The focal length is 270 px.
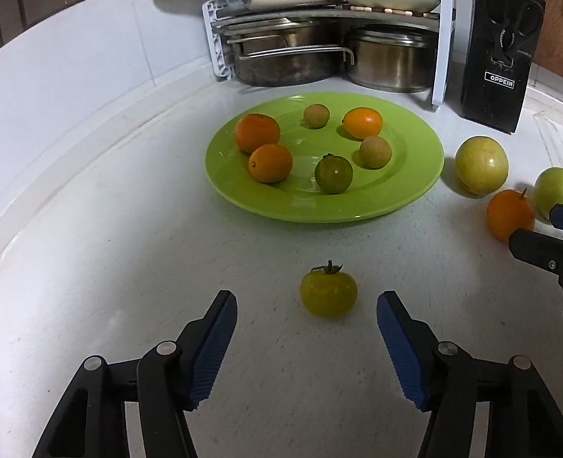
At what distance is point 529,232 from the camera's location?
0.10 metres

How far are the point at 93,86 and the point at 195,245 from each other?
0.34 meters

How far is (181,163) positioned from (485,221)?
0.30 meters

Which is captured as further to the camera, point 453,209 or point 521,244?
point 453,209

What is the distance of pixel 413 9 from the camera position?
229 millimetres

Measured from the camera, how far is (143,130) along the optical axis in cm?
37.2

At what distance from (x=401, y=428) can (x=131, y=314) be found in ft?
0.58

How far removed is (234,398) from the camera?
12.1cm

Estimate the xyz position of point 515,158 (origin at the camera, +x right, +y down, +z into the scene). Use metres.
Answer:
(0.264, -0.080, 0.217)

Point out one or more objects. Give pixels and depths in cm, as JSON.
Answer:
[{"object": "white counter", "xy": [87, 279], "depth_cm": 18.7}, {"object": "green plate", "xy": [421, 172], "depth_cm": 19.3}, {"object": "darker green tomato", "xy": [333, 174], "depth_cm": 19.0}, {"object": "small yellow-green tomato", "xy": [328, 289], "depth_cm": 13.2}]

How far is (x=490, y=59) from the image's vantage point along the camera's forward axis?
21.1 centimetres

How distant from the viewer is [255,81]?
0.41 meters

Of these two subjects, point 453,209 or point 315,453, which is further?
point 453,209

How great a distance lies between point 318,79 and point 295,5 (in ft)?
0.44

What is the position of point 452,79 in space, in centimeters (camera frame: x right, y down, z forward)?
(31.2, -28.0, 37.7)

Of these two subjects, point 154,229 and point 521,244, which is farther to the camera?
point 154,229

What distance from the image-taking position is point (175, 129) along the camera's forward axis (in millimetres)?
346

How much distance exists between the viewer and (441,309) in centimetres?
13.5
